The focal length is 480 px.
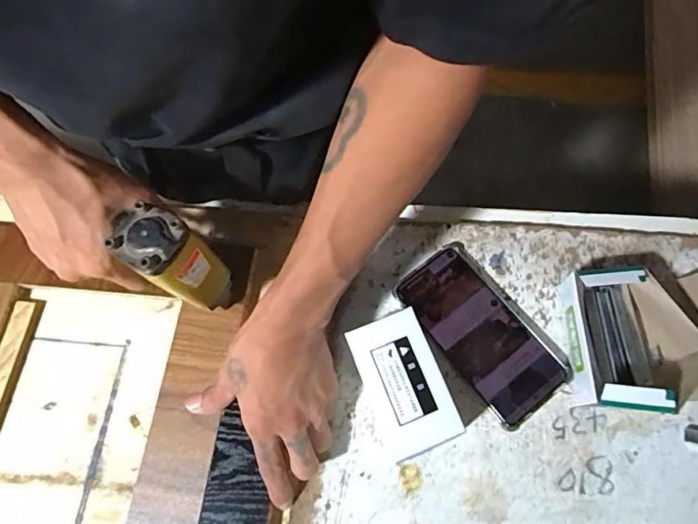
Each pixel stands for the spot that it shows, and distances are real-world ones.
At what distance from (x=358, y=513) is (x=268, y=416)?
0.391 feet

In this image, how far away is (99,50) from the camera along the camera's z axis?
0.803ft

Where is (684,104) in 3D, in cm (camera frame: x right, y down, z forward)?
(83.3, -39.1, 111.7)

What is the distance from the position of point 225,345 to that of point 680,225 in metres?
0.471

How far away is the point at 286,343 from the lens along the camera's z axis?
0.360m

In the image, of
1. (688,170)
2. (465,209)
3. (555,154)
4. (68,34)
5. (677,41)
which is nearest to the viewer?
(68,34)

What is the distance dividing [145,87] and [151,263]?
0.360ft

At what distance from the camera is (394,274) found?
46.6 centimetres

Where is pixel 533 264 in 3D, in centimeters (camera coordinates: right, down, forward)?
(18.1, 0.3, 45.3)

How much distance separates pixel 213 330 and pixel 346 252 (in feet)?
0.604

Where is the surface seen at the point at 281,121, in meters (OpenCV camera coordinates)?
(-0.045, -0.095, 0.329)

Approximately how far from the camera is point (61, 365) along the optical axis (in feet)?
1.567

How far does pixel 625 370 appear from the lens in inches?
15.43

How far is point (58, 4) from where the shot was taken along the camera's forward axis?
0.221 meters

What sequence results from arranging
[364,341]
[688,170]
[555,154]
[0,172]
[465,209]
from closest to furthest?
[0,172] < [364,341] < [465,209] < [688,170] < [555,154]

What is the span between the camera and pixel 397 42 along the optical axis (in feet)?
0.924

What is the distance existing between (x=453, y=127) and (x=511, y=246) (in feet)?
0.678

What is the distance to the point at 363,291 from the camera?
1.525 ft

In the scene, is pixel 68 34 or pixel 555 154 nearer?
pixel 68 34

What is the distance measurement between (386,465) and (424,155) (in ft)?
0.864

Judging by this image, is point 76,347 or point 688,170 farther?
point 688,170

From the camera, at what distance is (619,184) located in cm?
128.8
